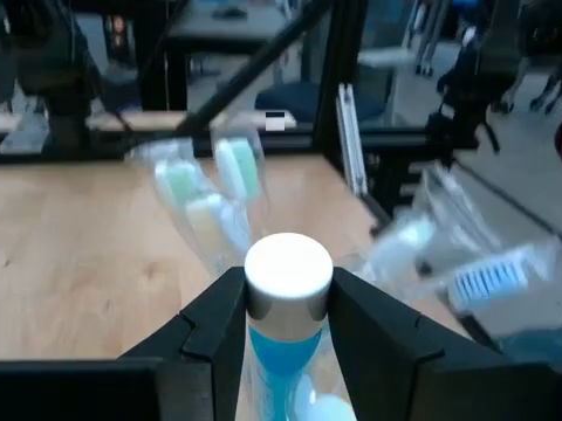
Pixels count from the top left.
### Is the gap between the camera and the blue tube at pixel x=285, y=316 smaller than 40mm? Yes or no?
No.

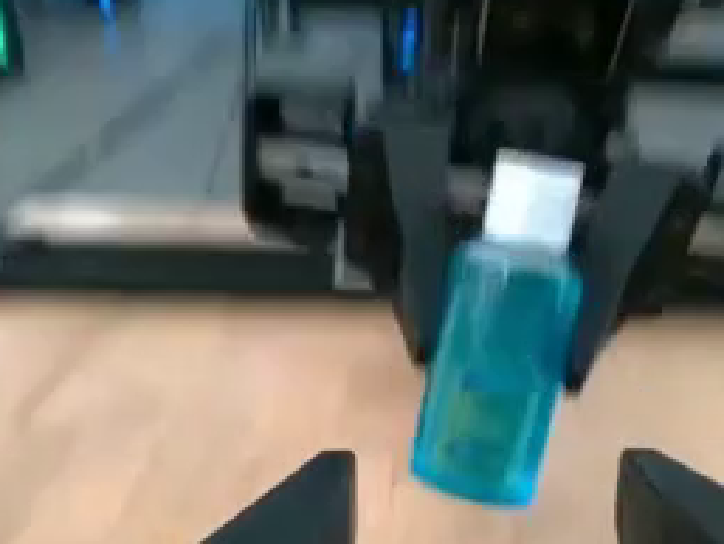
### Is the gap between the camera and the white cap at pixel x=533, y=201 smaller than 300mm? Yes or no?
Yes.

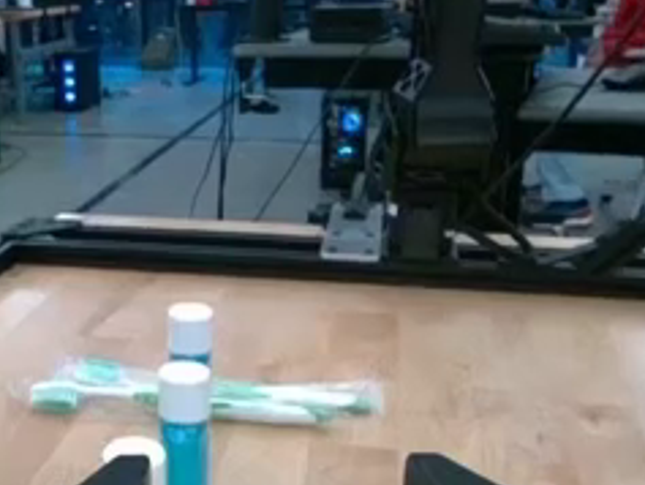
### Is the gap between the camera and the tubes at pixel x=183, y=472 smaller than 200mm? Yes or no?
No.

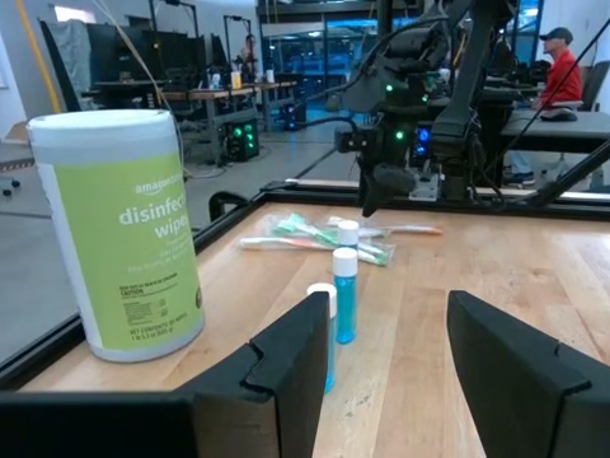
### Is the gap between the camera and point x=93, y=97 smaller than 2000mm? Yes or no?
No.

